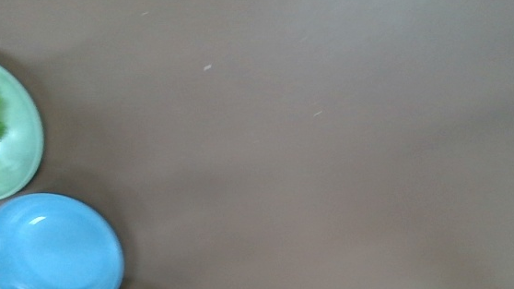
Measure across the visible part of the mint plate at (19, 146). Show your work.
True size ≈ 16.6 cm
Edges: (8, 72), (8, 196)
Size in pixels = 196 - 72 = 124 px
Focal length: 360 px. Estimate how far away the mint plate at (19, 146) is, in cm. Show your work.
Depth = focal length * true size / size in pixels = 360 * 16.6 / 124 = 48.2 cm
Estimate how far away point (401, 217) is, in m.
0.53
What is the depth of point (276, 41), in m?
0.46
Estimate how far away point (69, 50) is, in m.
0.46
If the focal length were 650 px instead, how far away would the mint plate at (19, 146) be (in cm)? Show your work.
Depth = focal length * true size / size in pixels = 650 * 16.6 / 124 = 87.0 cm
